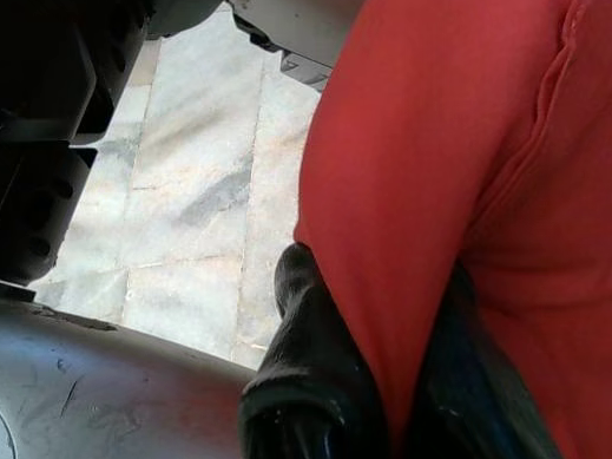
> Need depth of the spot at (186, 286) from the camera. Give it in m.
It's roughly 0.935 meters from the lens.
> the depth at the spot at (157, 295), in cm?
Approximately 96.3 centimeters.
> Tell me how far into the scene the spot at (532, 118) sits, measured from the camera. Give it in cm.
The camera is 6.6 centimeters from the spot at (532, 118).
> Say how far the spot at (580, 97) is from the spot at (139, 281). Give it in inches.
Approximately 40.1 inches.
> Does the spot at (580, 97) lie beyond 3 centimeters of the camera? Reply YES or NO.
YES
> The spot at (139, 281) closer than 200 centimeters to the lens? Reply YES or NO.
YES
